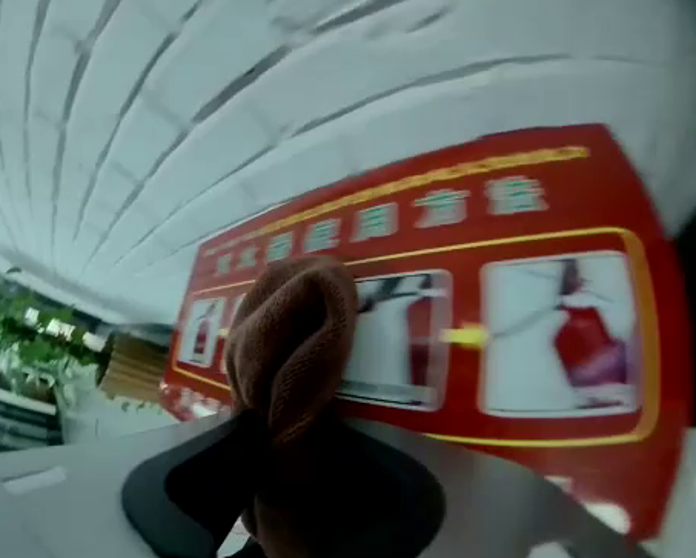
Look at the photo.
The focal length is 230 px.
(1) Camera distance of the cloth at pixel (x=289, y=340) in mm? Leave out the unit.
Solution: 77
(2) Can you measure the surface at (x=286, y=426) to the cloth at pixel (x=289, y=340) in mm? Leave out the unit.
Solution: 29
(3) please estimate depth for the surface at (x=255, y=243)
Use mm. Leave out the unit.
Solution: 173
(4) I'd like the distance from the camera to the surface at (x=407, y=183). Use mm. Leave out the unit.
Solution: 128
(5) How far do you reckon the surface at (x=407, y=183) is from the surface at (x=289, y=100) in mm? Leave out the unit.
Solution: 113
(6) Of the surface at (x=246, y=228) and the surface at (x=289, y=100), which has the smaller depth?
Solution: surface at (x=289, y=100)
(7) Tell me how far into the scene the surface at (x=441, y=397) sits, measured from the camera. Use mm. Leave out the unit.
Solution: 82
